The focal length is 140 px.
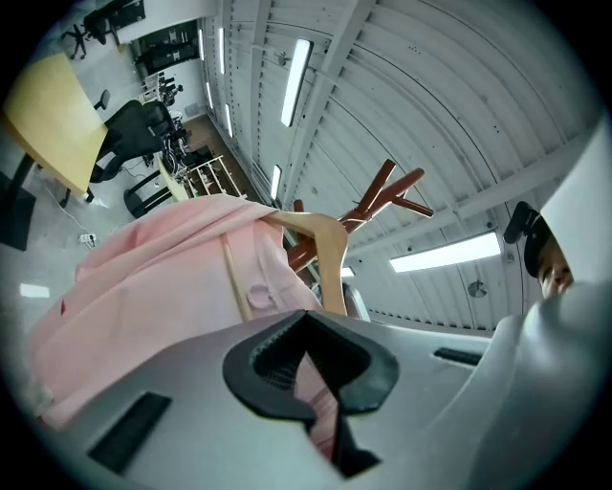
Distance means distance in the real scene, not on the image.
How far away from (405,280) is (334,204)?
178.4 cm

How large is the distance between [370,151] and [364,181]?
399mm

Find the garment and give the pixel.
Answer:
(163, 278)

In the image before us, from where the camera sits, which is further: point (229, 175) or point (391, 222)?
point (229, 175)

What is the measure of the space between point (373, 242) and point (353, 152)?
4.304 feet

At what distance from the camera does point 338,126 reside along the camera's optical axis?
1.539 m

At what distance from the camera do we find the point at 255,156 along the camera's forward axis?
3816 mm

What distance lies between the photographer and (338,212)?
2547 mm

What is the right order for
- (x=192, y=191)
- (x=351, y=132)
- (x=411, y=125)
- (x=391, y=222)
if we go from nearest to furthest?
(x=411, y=125)
(x=351, y=132)
(x=391, y=222)
(x=192, y=191)

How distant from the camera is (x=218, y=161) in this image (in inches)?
156.44

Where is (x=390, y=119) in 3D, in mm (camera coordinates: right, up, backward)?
(836, 1225, -1035)

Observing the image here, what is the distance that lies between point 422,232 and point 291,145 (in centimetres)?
257.2

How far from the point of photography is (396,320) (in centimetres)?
258.9

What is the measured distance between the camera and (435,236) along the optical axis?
1.309m

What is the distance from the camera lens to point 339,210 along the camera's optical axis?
2470 millimetres

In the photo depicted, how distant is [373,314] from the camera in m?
3.262

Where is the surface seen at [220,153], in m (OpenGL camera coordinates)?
(-2.926, 3.098, -4.081)

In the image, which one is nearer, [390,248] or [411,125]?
[411,125]

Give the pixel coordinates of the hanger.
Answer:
(325, 243)
